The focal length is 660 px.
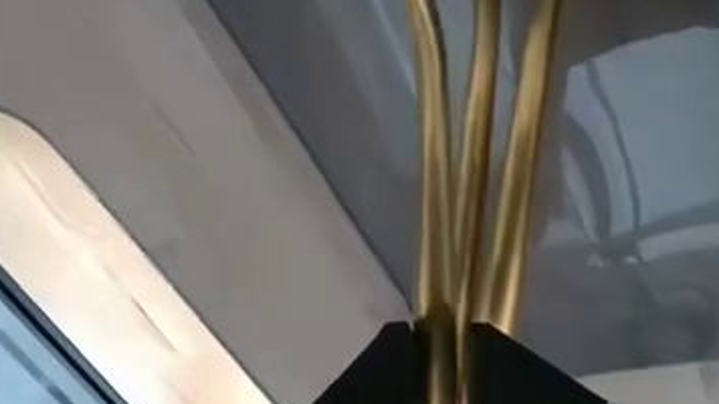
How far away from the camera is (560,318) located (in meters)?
0.181

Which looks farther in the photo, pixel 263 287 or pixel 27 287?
pixel 27 287

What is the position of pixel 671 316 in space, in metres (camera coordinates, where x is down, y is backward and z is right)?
(0.030, -0.167, 0.082)

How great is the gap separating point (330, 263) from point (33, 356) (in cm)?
18.2

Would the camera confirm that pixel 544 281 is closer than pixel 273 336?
Yes

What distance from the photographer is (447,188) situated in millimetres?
109

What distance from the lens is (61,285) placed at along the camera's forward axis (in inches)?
10.14

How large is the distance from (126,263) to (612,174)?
0.548 feet

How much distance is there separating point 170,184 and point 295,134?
51 millimetres

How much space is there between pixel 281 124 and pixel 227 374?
0.124 meters

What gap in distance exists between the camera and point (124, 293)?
0.246 m

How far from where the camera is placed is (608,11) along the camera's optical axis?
13.1 cm

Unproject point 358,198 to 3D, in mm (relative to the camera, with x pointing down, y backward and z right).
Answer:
(-1, -181, 0)

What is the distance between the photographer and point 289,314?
8.68 inches

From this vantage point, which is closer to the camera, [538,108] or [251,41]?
[538,108]

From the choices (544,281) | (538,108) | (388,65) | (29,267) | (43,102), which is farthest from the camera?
(29,267)

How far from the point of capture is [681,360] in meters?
0.174

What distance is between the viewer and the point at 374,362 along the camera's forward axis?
0.086m

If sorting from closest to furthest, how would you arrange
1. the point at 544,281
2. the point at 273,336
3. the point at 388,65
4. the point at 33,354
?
the point at 388,65 < the point at 544,281 < the point at 273,336 < the point at 33,354

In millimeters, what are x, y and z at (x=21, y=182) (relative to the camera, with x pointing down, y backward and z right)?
(-6, -228, -115)

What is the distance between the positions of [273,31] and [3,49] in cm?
9.0

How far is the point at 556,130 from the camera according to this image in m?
0.149

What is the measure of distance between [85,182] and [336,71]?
0.103 meters
